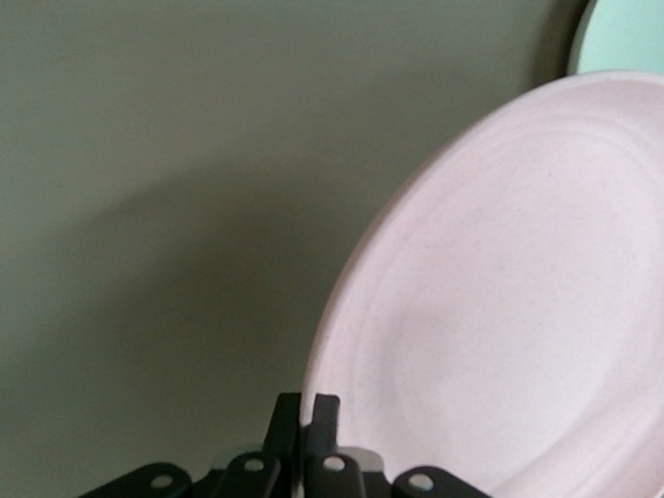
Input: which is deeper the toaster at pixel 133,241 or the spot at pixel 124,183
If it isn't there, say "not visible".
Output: not visible
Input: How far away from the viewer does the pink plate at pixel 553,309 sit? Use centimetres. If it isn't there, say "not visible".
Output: 19.5 centimeters.
